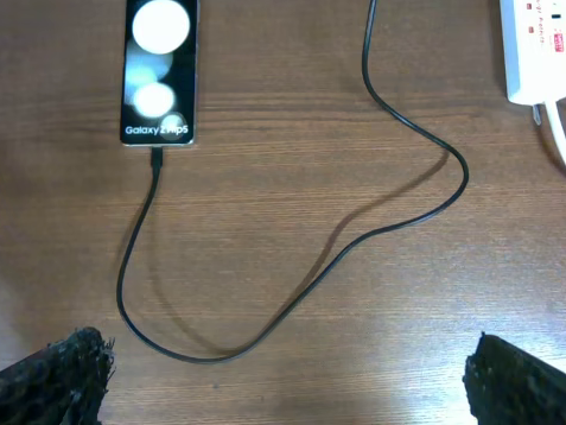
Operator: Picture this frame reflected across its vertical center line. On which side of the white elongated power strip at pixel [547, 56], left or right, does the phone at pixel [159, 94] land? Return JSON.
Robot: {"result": "right"}
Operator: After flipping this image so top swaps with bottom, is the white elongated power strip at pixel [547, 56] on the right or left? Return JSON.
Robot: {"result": "right"}
